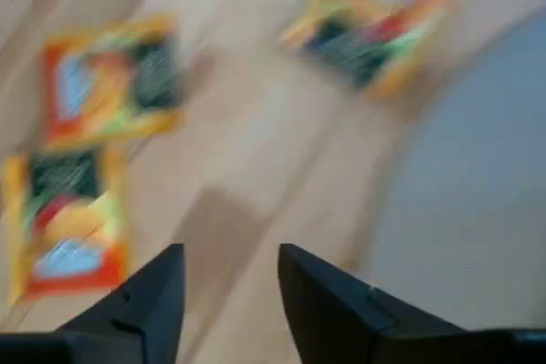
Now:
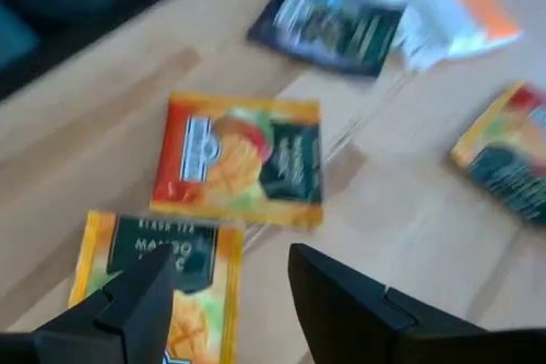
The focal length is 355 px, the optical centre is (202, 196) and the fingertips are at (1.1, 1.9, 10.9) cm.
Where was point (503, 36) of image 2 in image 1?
out of view
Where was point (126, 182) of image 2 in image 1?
[26, 126]
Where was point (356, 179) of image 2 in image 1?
[207, 80]
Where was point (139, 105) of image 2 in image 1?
[19, 53]
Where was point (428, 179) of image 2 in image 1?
[269, 66]
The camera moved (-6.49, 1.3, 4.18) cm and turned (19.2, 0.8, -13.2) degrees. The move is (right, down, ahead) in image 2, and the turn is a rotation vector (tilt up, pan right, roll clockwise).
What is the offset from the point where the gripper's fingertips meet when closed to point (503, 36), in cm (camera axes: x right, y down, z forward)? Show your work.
In image 1: out of view, so can't triangulate
Depth ≈ 20.7 cm
Right of the camera ≈ 17.8 cm
Down from the camera ≈ -9.4 cm
Offset = (right, down, depth) - fingertips = (17.8, -9.4, 20.7) - (1.1, 1.9, 10.9) = (16.7, -11.3, 9.8) cm
Would closing now pinch that exact spot? no
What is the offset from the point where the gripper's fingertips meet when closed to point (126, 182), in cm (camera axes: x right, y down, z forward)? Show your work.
In image 1: (26, 126)
Lens distortion: small
Corrected for the turn = (26, 126) rotated by (-19.2, -0.8, 13.2) degrees = (31, 207)
Disparity in x = 31 - 126 = -95 px
Pixels from centre = 31 - 202 = -171 px
Depth = (focal length · move right - pixels from centre · move ahead) / disparity = (355 · (-6.49) - (-171) · 4.18) / (-95) = (-2303.95 - (-714.78)) / (-95) = -1589.17 / (-95) = 16.7 cm
Right of the camera = (x - centre x) · depth / focal length = (126 - 202) · 16.7 / 355 = -3.6 cm
Down from the camera = (y - centre y) · depth / focal length = (182 - 196) · 16.7 / 355 = -0.7 cm
Offset = (right, down, depth) - fingertips = (-3.6, -0.7, 16.7) - (1.1, 1.9, 10.9) = (-4.7, -2.6, 5.8) cm
Would closing now pinch that exact spot? no
